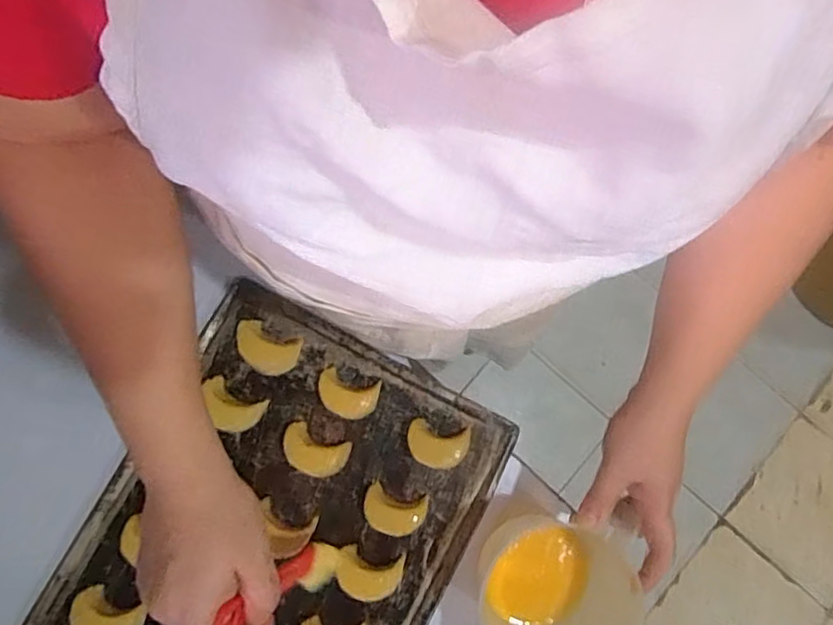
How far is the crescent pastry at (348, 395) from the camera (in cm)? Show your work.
Edges: (317, 385), (377, 403)
True size ≈ 6.2 cm
Apparent size = sqrt((377 - 317)^2 + (403 - 385)^2) = 63 px
Focal length ≈ 610 px
Depth = focal length * true size / apparent size = 610 * 6.2 / 63 = 60.0 cm
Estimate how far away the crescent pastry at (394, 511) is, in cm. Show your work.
Edges: (363, 500), (425, 519)
True size ≈ 6.2 cm
Apparent size = sqrt((425 - 363)^2 + (519 - 500)^2) = 65 px
Depth = focal length * true size / apparent size = 610 * 6.2 / 65 = 58.2 cm
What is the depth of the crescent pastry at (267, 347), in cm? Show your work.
Edges: (235, 333), (298, 361)
True size ≈ 6.9 cm
Apparent size = sqrt((298 - 235)^2 + (361 - 333)^2) = 69 px
Depth = focal length * true size / apparent size = 610 * 6.9 / 69 = 61.0 cm
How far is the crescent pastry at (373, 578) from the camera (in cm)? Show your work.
Edges: (336, 569), (401, 582)
True size ≈ 6.2 cm
Apparent size = sqrt((401 - 336)^2 + (582 - 569)^2) = 66 px
Depth = focal length * true size / apparent size = 610 * 6.2 / 66 = 57.3 cm
